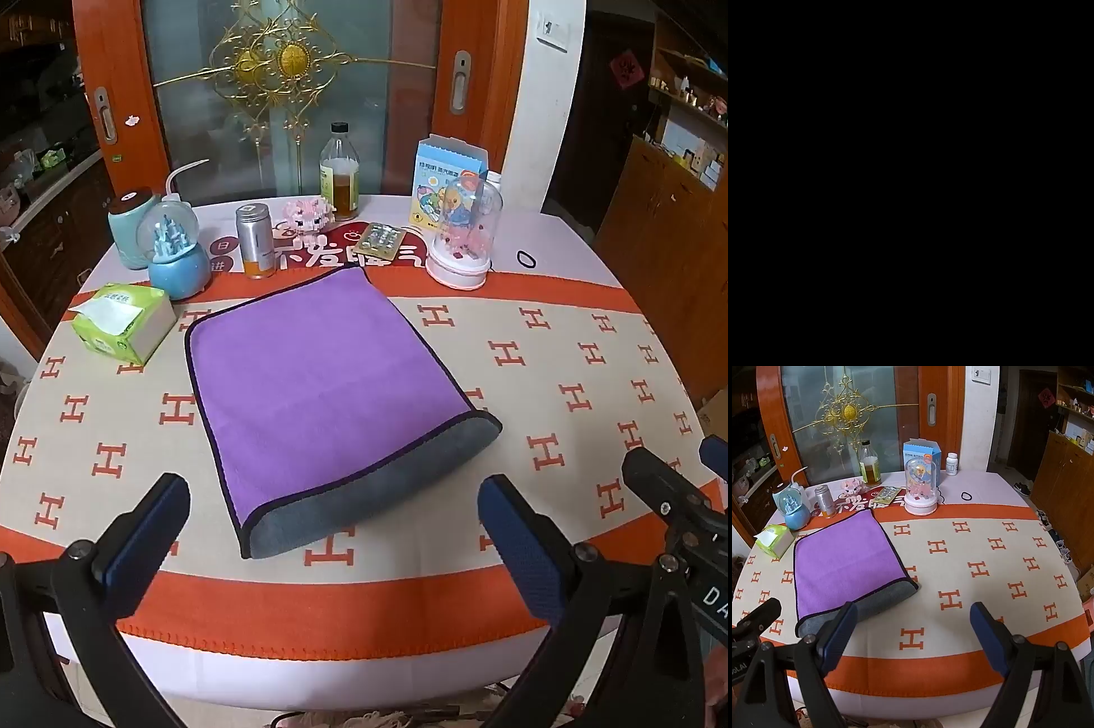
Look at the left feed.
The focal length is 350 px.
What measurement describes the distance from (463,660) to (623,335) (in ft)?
1.920

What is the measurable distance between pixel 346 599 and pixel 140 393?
0.339 meters

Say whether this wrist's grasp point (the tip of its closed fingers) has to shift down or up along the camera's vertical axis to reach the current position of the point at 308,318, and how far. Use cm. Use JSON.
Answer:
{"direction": "up", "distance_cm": 10.1}

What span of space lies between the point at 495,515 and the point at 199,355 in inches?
15.77

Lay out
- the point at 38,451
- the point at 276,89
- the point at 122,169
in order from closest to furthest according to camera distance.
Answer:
the point at 38,451 → the point at 276,89 → the point at 122,169

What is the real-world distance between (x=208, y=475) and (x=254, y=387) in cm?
11.4

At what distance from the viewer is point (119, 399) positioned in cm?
36.0

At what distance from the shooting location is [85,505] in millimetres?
271

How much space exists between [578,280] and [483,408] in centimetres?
42.9

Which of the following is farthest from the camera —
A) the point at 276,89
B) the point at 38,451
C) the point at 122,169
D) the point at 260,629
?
the point at 122,169

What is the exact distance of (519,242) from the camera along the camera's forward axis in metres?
0.654

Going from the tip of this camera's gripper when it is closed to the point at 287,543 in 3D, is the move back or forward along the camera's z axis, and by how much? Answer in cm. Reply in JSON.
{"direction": "forward", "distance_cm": 14.5}

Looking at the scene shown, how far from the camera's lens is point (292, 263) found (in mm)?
546

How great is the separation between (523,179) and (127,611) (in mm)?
978

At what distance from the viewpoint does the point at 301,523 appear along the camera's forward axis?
0.933 ft

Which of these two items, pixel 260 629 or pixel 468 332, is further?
pixel 468 332

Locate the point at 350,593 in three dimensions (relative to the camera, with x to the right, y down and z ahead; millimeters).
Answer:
(-7, 207, 263)

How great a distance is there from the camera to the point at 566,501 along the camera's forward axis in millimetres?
327

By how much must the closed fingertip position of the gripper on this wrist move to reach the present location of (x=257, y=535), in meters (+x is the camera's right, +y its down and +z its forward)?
(-0.079, 0.112, 0.140)

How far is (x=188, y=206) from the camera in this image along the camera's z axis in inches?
16.47

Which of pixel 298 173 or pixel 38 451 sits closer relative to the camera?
pixel 38 451

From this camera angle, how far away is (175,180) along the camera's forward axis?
0.652 m

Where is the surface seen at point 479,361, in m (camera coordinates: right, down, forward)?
(0.154, -0.004, 0.441)

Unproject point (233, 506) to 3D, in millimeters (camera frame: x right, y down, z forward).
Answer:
(-125, 139, 298)

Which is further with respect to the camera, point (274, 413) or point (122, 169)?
point (122, 169)

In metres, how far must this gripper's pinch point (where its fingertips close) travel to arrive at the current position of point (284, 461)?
0.222

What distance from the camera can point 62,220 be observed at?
102.8 cm
